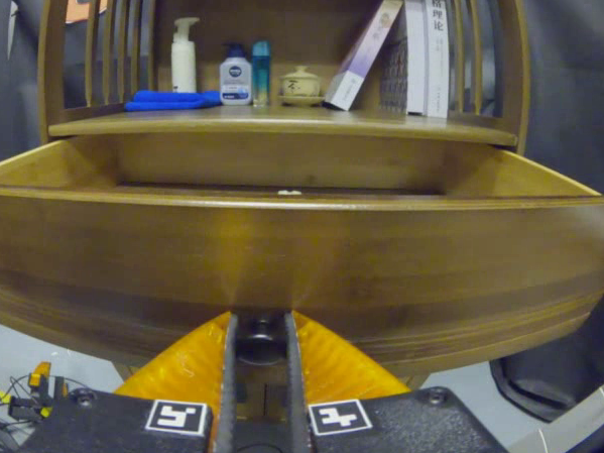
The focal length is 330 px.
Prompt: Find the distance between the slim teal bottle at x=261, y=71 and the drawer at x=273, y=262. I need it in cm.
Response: 53.2 cm.

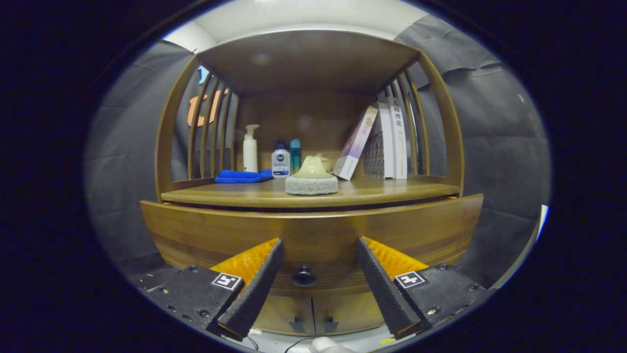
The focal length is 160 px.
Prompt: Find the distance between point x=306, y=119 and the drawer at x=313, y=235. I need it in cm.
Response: 48.0 cm.

